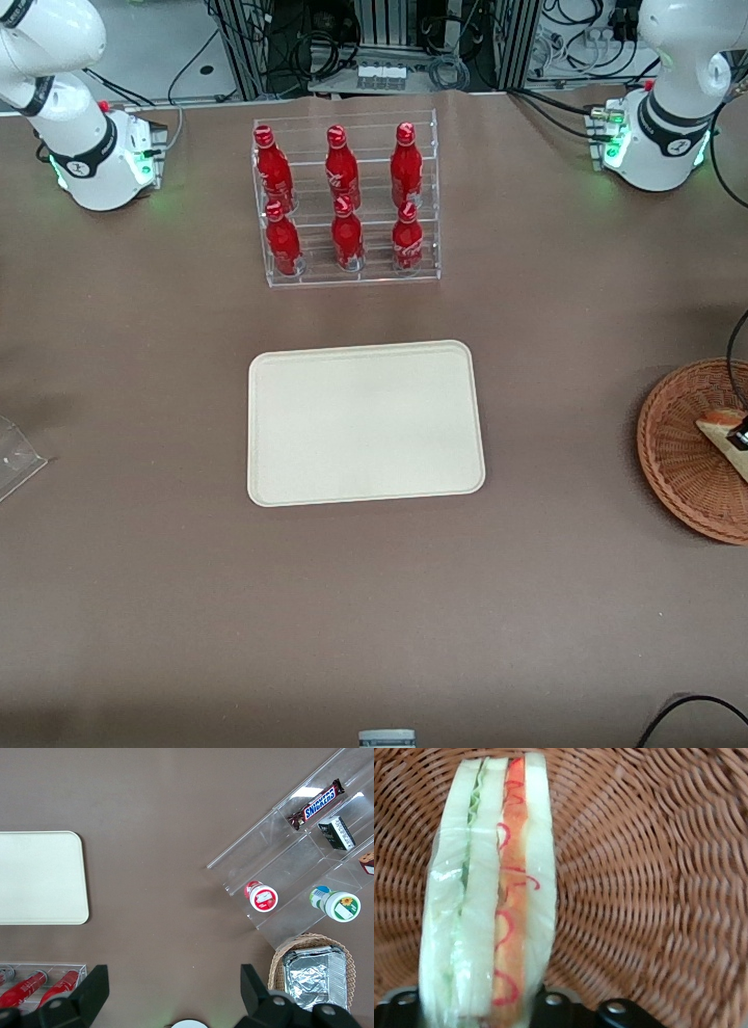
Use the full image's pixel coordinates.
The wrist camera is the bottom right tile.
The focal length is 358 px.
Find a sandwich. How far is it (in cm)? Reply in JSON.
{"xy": [493, 907], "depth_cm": 12.5}
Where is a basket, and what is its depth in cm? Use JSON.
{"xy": [659, 816], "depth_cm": 21.9}
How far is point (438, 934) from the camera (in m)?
0.122
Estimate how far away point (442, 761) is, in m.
0.216
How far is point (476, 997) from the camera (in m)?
0.114
